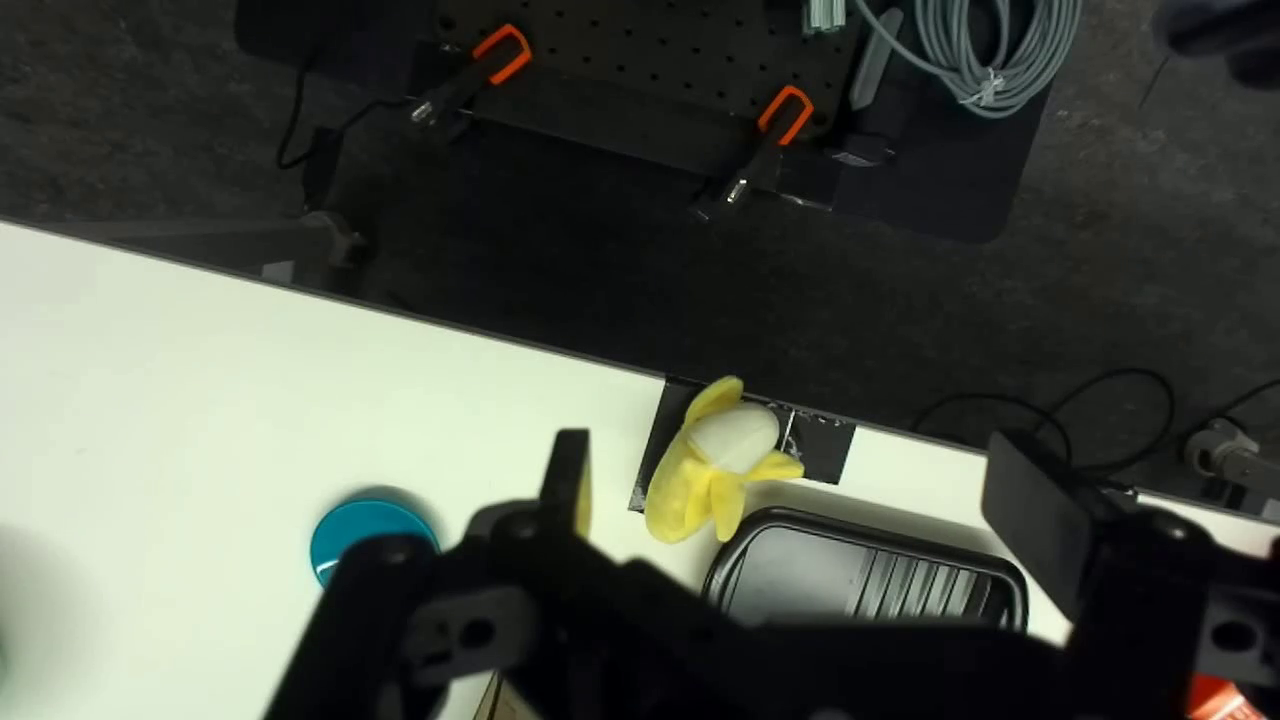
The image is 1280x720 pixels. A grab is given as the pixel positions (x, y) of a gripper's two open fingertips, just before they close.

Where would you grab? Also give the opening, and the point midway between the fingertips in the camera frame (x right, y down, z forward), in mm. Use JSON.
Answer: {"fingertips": [[734, 144], [795, 184]], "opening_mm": 55, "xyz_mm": [93, -147, 545]}

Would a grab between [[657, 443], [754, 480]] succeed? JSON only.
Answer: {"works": true}

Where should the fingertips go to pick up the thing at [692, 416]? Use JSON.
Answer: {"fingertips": [[653, 441], [757, 486]]}

